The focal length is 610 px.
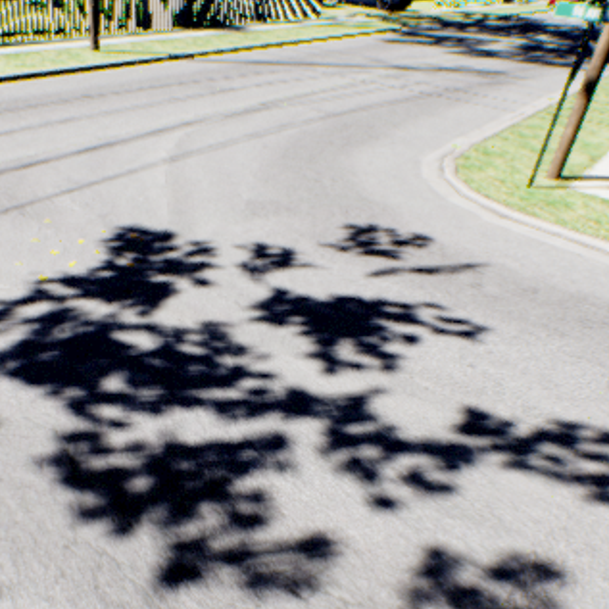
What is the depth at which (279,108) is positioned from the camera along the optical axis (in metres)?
13.7

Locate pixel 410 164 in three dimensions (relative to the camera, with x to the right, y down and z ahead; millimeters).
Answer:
(1634, -2183, 11027)

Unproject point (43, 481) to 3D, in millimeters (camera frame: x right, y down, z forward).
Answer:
(-1632, 1096, 3530)

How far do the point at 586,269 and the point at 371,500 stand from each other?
5163 millimetres

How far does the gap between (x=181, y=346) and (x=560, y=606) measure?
10.8 feet

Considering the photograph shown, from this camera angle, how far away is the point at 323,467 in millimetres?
4098

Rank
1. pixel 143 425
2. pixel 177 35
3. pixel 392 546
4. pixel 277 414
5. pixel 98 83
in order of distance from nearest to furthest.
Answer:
pixel 392 546 < pixel 143 425 < pixel 277 414 < pixel 98 83 < pixel 177 35

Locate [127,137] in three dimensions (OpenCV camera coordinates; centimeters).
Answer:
(-300, -271, 1055)

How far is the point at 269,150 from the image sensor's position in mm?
10778

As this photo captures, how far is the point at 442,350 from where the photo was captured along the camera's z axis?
574 centimetres

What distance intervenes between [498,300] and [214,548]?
4525 millimetres

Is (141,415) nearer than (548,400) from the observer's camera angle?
Yes

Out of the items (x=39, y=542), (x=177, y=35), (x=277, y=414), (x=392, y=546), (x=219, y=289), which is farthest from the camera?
(x=177, y=35)

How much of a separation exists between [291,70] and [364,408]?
1500 centimetres

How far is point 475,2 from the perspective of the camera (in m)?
46.6

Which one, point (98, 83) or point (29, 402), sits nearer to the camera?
point (29, 402)

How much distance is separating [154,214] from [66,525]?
5046 millimetres

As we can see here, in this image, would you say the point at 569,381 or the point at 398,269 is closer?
the point at 569,381

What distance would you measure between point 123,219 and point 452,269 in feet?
12.6

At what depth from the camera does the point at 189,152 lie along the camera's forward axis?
1015 cm

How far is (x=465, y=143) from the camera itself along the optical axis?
42.4 feet

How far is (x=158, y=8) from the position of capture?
21397 millimetres

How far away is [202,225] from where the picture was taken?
757 cm
